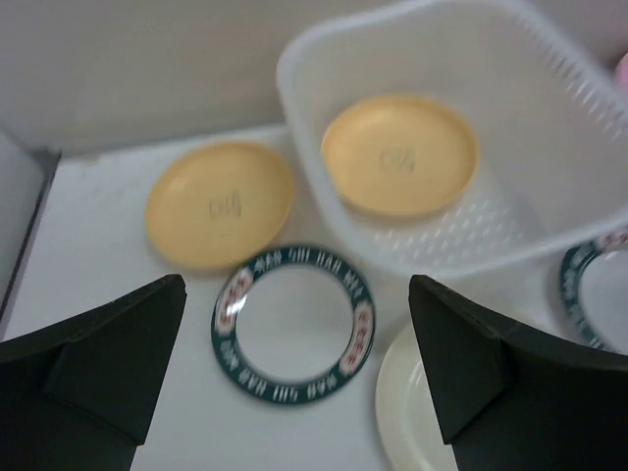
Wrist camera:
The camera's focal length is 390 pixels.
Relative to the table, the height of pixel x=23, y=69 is 13.0 centimetres.
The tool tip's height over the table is 27.5 centimetres.
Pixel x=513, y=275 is 0.0 centimetres above the table.
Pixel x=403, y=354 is 1.5 centimetres above the table.
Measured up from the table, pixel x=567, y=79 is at 12.0 centimetres.
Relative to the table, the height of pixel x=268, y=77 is 6.1 centimetres.
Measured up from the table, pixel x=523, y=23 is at 13.6 centimetres.
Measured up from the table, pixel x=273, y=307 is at 0.0 centimetres.
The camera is 41.2 centimetres above the table.
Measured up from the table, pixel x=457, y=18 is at 11.9 centimetres.
